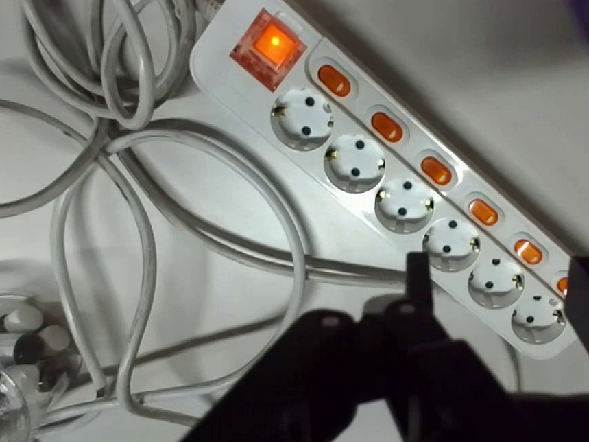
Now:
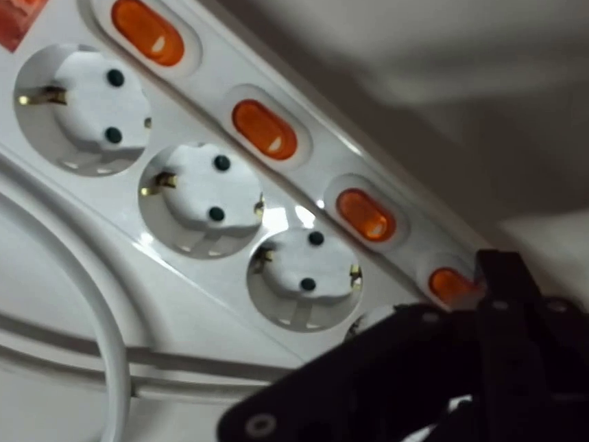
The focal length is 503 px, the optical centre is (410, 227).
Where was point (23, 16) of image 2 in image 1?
[275, 74]
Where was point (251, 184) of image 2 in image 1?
[375, 155]
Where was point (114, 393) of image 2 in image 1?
[298, 278]
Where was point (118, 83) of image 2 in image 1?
[311, 104]
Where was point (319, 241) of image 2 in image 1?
[409, 187]
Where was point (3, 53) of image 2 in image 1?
[269, 92]
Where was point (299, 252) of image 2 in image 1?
[398, 193]
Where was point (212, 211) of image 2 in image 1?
[353, 170]
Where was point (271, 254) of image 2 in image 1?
[383, 195]
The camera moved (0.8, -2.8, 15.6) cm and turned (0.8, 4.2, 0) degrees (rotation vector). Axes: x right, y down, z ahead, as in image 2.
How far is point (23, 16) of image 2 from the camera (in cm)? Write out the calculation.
Match in image 1: (275, 74)
Lens distortion: small
Corrected for the turn = (275, 74) rotated by (-0.8, -4.2, 0) degrees = (235, 78)
Disparity in x = 235 - 23 = 212 px
Pixels from centre = 235 - 410 = -175 px
Depth = (focal length * move right - pixels from centre * move ahead) / disparity = (503 * 0.8 - (-175) * 15.6) / 212 = (402.4 - (-2730)) / 212 = 3132.4 / 212 = 14.8 cm
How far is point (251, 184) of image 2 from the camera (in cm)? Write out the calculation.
Match in image 1: (375, 155)
Lens distortion: small
Corrected for the turn = (375, 155) rotated by (-0.8, -4.2, 0) degrees = (338, 162)
Disparity in x = 338 - 251 = 87 px
Pixels from centre = 338 - 410 = -72 px
Depth = (focal length * move right - pixels from centre * move ahead) / disparity = (503 * 0.8 - (-72) * 15.6) / 87 = (402.4 - (-1123.2)) / 87 = 1525.6 / 87 = 17.5 cm
